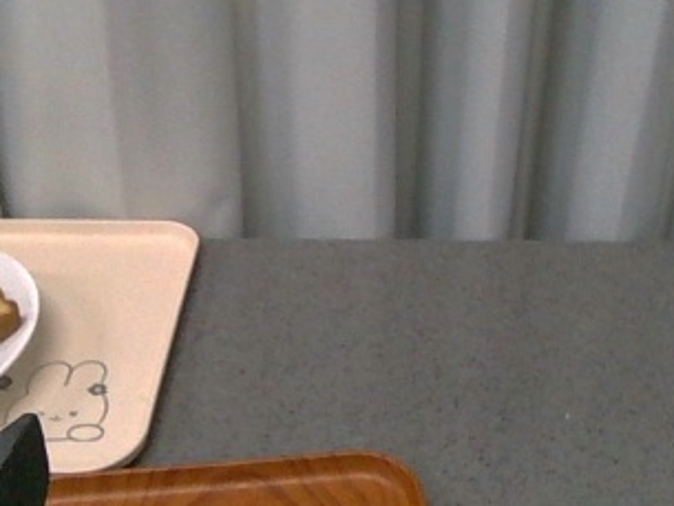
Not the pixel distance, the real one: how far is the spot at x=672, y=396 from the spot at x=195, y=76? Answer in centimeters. 38.9 centimeters
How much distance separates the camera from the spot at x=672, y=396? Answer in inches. 21.2 inches
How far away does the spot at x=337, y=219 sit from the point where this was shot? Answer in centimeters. 70.6 centimeters
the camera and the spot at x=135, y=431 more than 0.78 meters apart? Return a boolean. False
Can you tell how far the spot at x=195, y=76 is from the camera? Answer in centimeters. 63.8 centimeters
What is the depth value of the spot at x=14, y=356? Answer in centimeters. 51.3 centimeters
